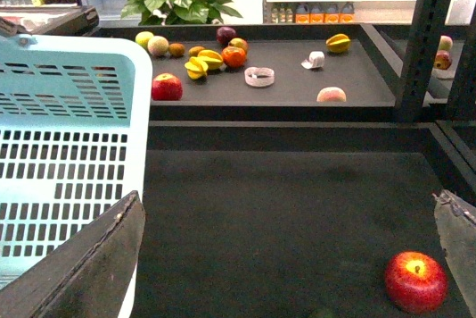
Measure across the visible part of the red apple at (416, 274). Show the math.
True size ≈ 8.2 cm
Edges: (416, 251), (416, 313)
Apparent size = 313 − 251 = 62 px
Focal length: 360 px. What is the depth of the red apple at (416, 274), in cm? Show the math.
Depth = focal length × true size / apparent size = 360 × 8.2 / 62 = 47.6 cm
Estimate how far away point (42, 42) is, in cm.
33.0
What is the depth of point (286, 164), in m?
0.797
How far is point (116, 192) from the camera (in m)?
0.481
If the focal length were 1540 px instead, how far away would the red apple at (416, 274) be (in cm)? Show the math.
Depth = focal length × true size / apparent size = 1540 × 8.2 / 62 = 203.7 cm
